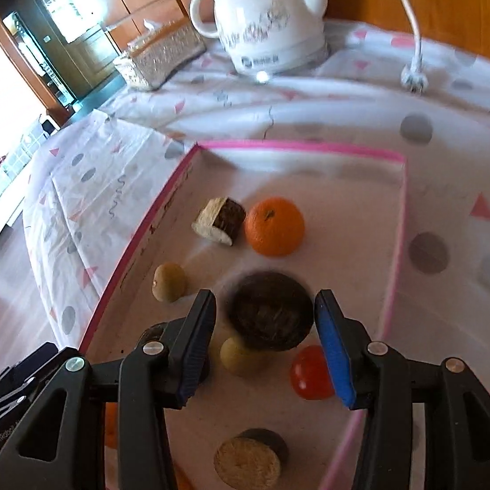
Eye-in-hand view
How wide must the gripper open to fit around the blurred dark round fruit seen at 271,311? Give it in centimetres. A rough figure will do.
~4 centimetres.
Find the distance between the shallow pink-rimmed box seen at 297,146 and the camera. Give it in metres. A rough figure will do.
~0.21 metres.
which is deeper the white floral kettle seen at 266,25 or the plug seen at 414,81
The white floral kettle.
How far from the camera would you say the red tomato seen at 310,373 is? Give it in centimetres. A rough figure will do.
~12 centimetres.
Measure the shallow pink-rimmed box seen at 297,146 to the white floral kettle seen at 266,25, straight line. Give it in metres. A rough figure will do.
~0.20 metres.
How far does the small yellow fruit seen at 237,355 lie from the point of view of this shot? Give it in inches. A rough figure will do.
~5 inches.
